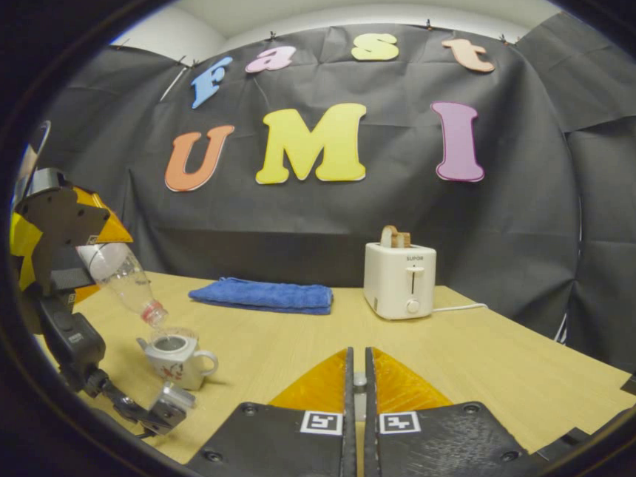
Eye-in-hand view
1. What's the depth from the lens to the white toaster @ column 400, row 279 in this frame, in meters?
Around 0.441 m
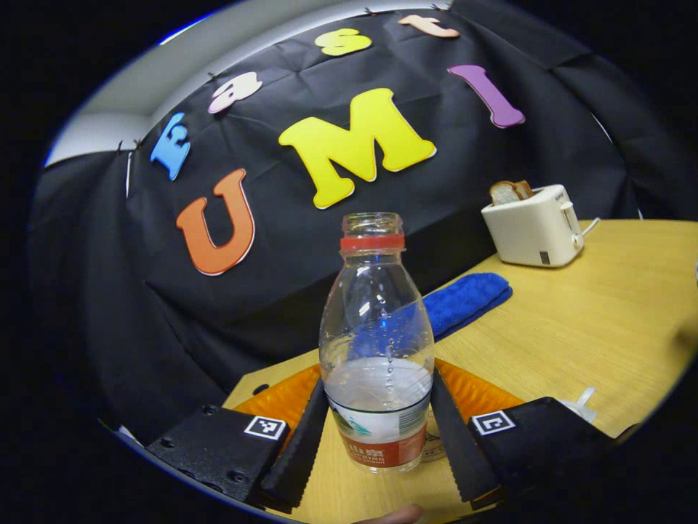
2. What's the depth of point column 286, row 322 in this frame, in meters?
Around 0.558 m
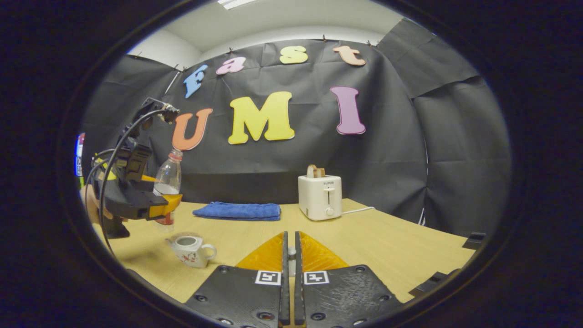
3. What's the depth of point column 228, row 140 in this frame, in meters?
Around 0.738 m
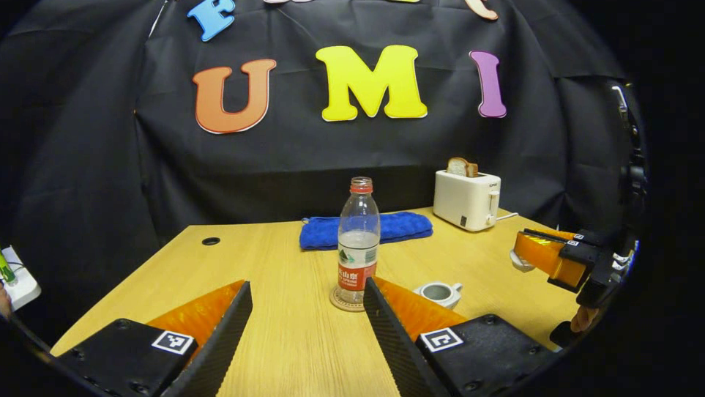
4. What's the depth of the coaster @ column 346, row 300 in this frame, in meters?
Around 0.321 m
